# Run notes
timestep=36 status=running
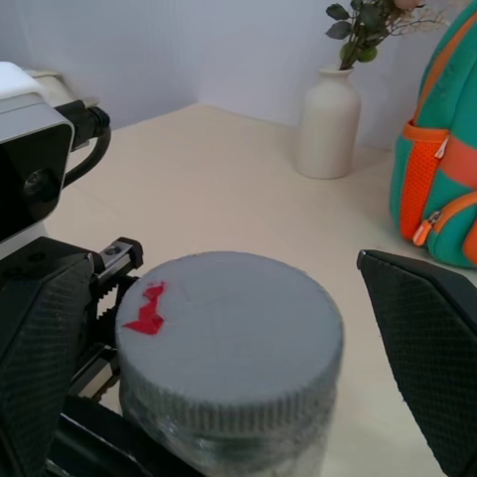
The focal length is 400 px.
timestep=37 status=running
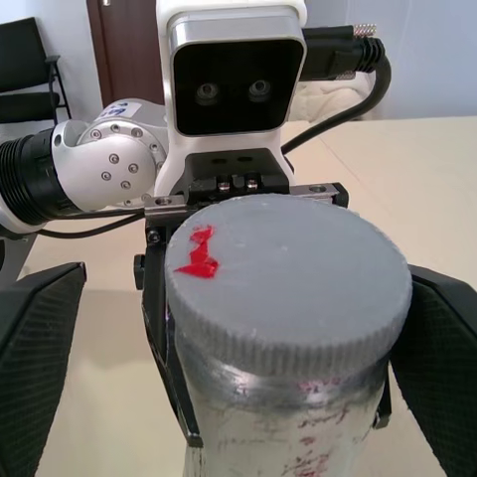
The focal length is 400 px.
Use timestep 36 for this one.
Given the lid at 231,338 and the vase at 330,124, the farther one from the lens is the vase.
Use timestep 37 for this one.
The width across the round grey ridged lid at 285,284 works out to 4.5 centimeters.
